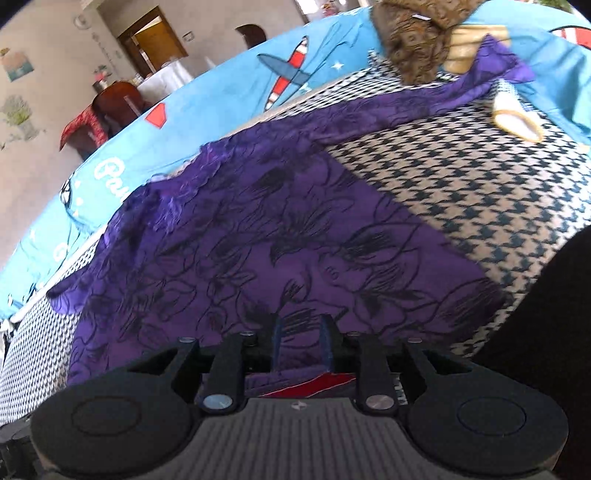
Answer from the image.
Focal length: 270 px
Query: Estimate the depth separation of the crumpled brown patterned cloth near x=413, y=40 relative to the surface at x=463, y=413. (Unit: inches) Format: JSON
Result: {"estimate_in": 10.3}
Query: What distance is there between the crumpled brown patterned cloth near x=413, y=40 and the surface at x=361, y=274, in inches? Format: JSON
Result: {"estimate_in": 15.6}
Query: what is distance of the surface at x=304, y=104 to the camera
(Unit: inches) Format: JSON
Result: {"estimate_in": 20.2}
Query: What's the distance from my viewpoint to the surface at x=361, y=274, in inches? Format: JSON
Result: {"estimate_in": 7.9}
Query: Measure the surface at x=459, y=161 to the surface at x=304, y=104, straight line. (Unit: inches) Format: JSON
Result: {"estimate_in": 15.2}
